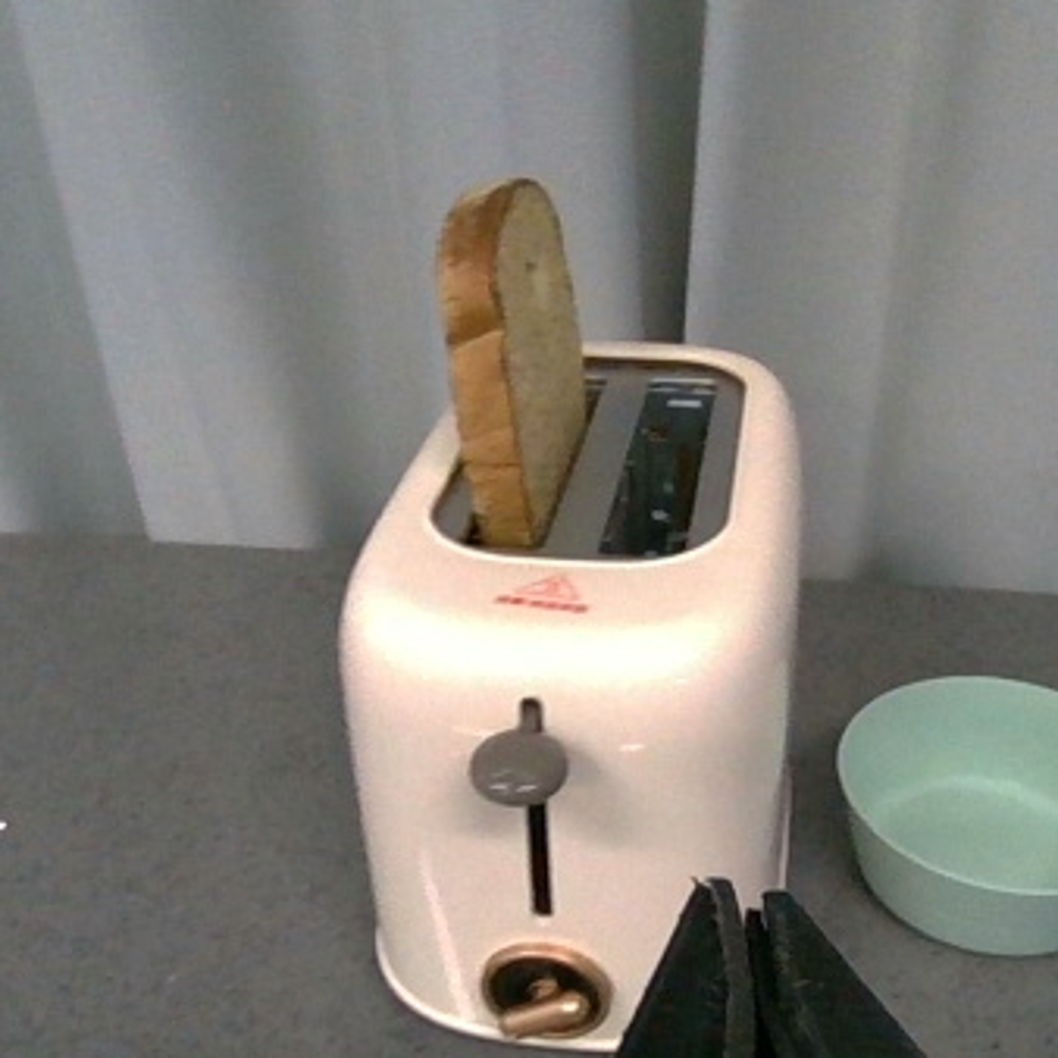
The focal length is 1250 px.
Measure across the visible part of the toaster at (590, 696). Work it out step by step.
Actual size ~ 12.0 cm
Edges: (346, 690), (787, 702)
Apparent size = sqrt((787 - 346)**2 + (702 - 690)**2) = 441 px
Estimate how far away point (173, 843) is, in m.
0.49
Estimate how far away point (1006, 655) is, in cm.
60.1
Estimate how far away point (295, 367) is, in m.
0.63
